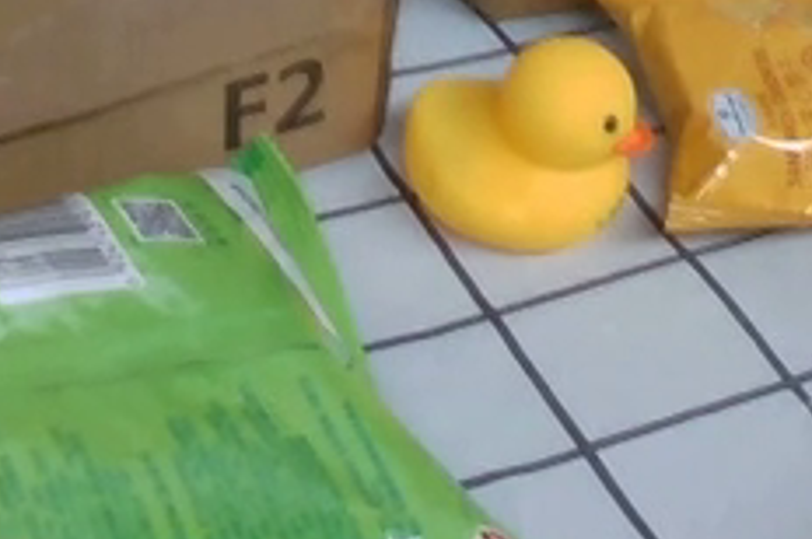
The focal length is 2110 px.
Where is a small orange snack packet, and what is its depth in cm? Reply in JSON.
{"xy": [789, 131], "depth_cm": 46.9}
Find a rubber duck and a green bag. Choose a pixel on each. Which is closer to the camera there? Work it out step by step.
Rubber duck: pixel (516, 162), depth ≈ 45.7 cm
Green bag: pixel (33, 505), depth ≈ 32.8 cm
Compare the depths: 32.8 < 45.7
Closer: green bag
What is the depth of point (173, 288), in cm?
38.0
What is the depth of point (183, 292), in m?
0.382
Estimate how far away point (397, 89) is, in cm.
49.8
